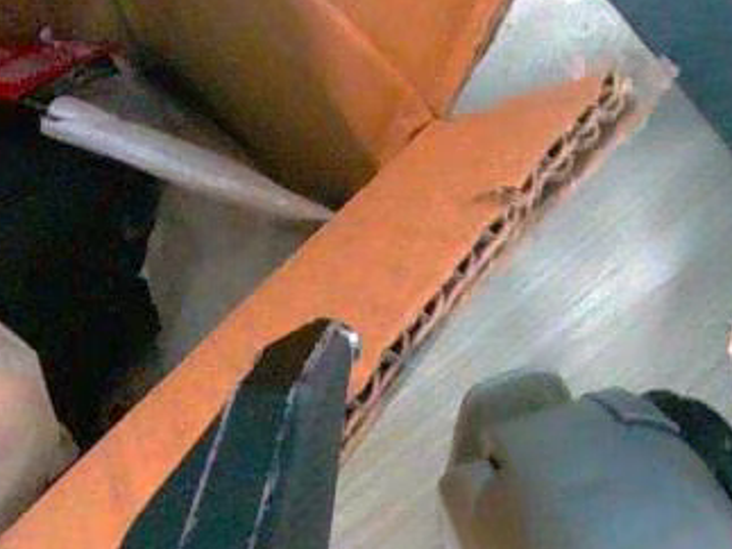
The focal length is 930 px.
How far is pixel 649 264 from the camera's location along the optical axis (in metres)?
0.586

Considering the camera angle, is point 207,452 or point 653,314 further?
point 653,314

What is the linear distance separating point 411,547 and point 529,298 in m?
0.166

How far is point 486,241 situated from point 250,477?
0.090 m

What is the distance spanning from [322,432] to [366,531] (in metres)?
0.441

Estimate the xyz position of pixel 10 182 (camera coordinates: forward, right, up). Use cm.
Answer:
(41.0, -14.9, 3.9)

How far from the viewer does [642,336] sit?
574mm

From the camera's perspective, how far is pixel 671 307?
0.581 m

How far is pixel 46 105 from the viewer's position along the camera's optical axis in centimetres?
41.3

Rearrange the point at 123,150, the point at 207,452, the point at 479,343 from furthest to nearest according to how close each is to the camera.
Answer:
the point at 479,343 → the point at 123,150 → the point at 207,452

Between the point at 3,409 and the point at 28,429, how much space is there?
0.040 ft

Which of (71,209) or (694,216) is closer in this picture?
(71,209)

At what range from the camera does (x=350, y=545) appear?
20.29 inches

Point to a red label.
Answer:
(19,71)

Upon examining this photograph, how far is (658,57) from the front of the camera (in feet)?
2.045

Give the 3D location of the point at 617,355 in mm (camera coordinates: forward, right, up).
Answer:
(569, 159, -51)

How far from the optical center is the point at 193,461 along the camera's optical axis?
3.22 inches

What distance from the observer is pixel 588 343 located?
0.568 meters
